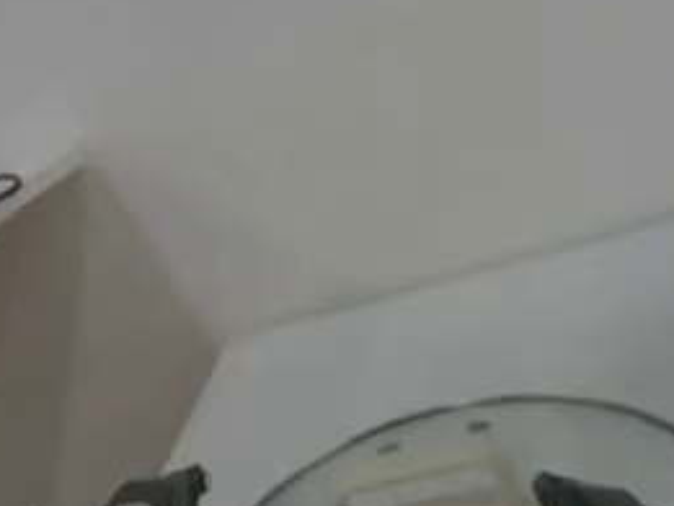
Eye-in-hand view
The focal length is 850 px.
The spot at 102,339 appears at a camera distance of 79.1 cm.
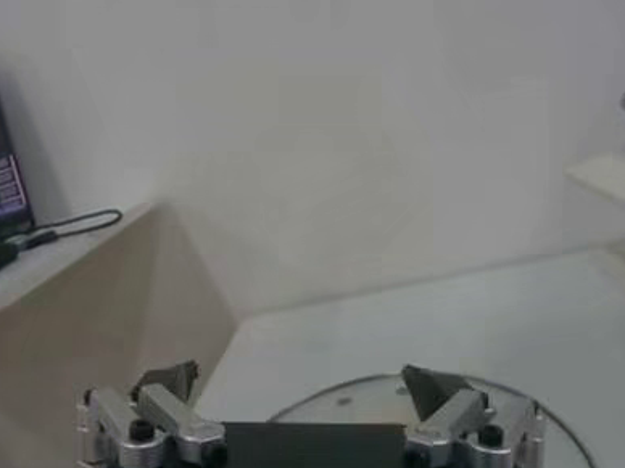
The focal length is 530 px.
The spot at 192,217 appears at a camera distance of 72.4 cm.
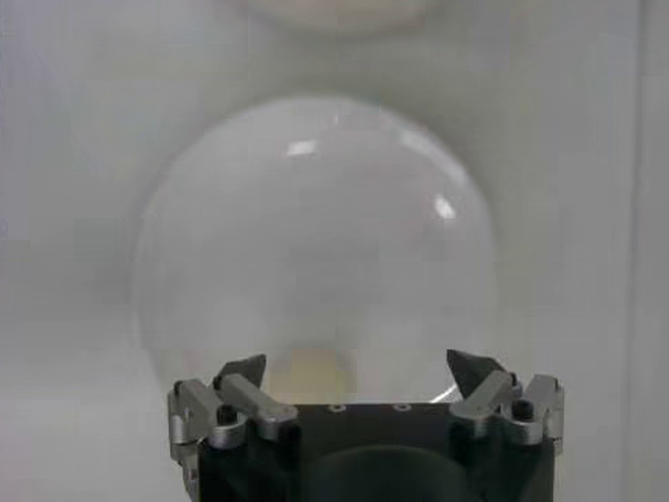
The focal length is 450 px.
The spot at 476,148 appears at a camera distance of 42.0 cm.
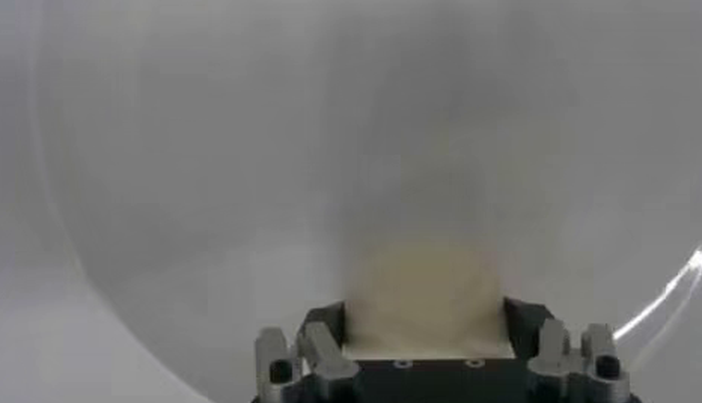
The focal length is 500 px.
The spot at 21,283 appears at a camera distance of 23.4 cm.
